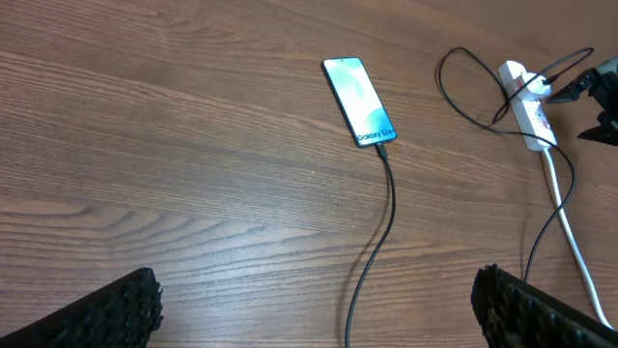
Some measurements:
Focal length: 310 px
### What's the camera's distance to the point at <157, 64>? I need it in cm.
40.0 centimeters

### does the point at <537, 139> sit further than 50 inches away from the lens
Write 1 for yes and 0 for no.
0

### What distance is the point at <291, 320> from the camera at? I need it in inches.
13.5 inches

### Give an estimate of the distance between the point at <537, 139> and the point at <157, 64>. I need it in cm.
67.3 centimeters

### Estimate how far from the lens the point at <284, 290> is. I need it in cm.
35.2 centimeters

